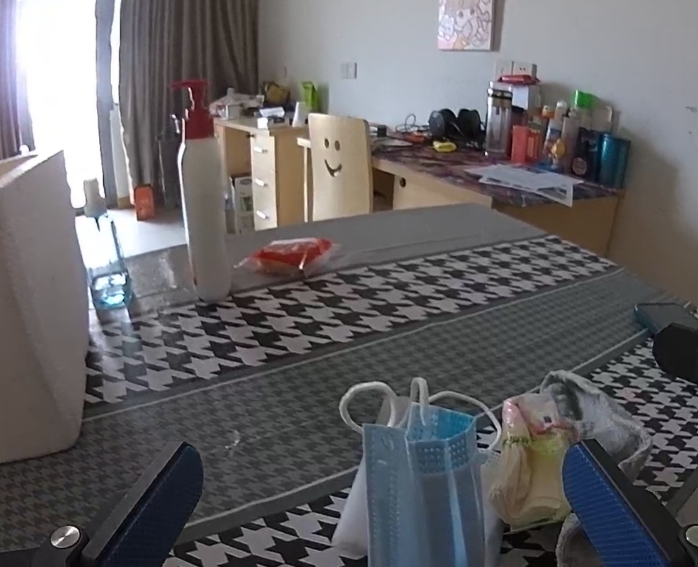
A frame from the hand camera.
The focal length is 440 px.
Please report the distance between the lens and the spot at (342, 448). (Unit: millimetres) ~233 millimetres.
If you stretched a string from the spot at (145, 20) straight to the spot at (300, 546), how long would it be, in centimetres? ~385.0 centimetres.
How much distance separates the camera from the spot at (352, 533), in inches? ~6.9 inches.
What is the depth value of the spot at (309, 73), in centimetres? ~260.3 centimetres.
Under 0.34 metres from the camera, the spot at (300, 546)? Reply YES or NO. YES.
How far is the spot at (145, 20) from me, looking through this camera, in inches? ~110.3 inches.
